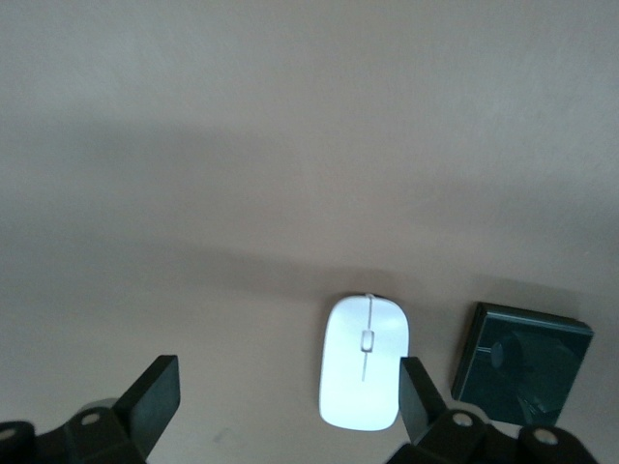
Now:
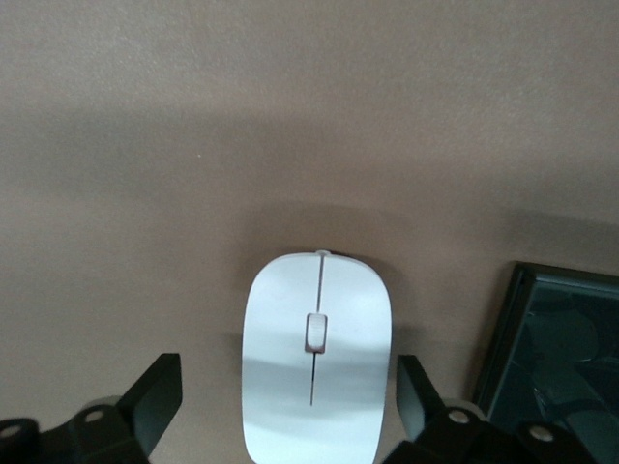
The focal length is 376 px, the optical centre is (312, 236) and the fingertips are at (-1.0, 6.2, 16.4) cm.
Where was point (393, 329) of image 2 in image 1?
[409, 340]
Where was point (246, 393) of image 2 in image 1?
[324, 373]
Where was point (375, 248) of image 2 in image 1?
[398, 293]
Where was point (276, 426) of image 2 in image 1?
[343, 393]
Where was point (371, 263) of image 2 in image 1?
[398, 302]
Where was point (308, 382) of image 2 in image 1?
[362, 368]
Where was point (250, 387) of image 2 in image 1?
[329, 370]
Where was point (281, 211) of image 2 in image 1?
[346, 271]
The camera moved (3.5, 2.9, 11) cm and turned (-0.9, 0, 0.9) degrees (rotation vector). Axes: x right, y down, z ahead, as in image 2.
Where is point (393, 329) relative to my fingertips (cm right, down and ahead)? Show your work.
Match in image 1: (409, 340)
Lens distortion: small, but the shift is too small to rely on once the turn is undone
Estimated depth ≈ 15.4 cm
Right of the camera = (x - centre x) × depth / focal length = (393 - 312) × 15.4 / 376 = 3.3 cm
Down from the camera = (y - centre y) × depth / focal length = (329 - 236) × 15.4 / 376 = 3.8 cm
Offset = (right, down, depth) - fingertips = (3.3, 3.8, 15.4) - (-1.0, 6.2, 16.4) = (4.3, -2.4, -1.0) cm
If I closed now, would that point be between the fingertips? no
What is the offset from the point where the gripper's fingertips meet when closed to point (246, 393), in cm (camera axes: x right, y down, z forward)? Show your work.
Match in image 1: (324, 373)
Lens distortion: small
Without the rotation = (324, 373) rotated by (0.9, 0, -0.9) degrees = (326, 366)
Shift in x = 326 - 246 = 80 px
Pixels from centre = 326 - 312 = 14 px
Depth = (focal length × move right - pixels from centre × move ahead) / shift = (376 × 3.5 - 14 × 11) / 80 = (1316 - 154) / 80 = 1162 / 80 = 14.5 cm
Right of the camera = (x - centre x) × depth / focal length = (246 - 312) × 14.5 / 376 = -2.5 cm
Down from the camera = (y - centre y) × depth / focal length = (393 - 236) × 14.5 / 376 = 6.1 cm
Offset = (right, down, depth) - fingertips = (-2.5, 6.1, 14.5) - (-1.0, 6.2, 16.4) = (-1.5, -0.1, -1.9) cm
If I closed now, would that point be between the fingertips? yes
